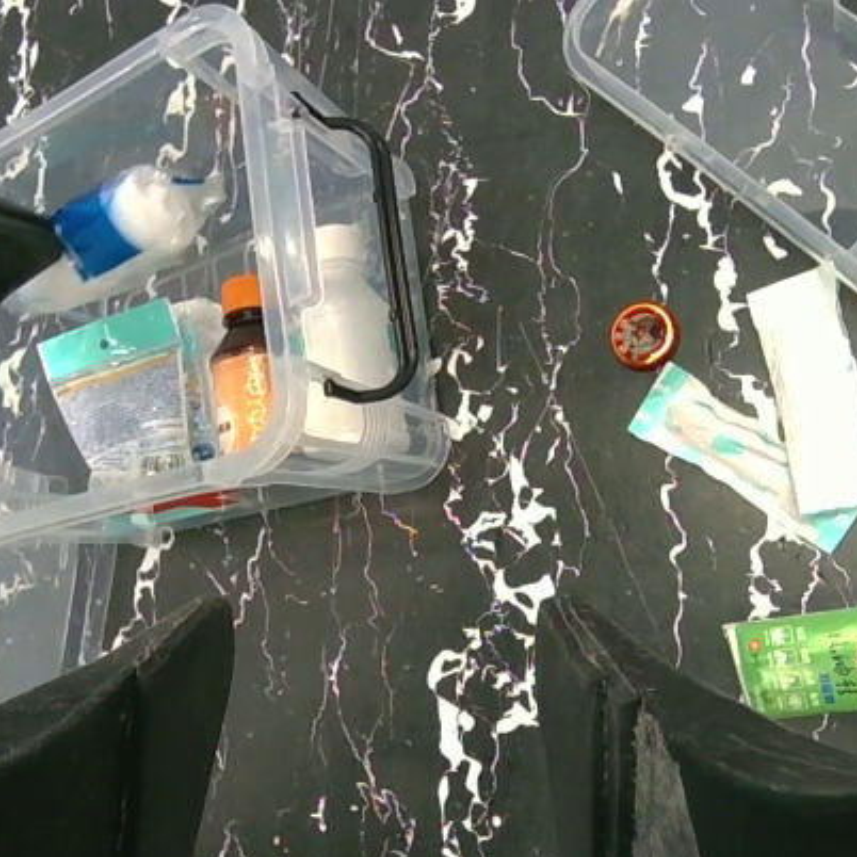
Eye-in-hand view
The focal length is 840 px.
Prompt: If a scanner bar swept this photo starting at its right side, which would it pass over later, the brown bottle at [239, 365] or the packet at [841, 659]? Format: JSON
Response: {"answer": "the brown bottle"}

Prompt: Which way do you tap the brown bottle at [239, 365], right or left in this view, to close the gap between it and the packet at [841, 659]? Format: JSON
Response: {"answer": "right"}

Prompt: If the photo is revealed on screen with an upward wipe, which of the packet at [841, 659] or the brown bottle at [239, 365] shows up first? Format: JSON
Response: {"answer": "the packet"}

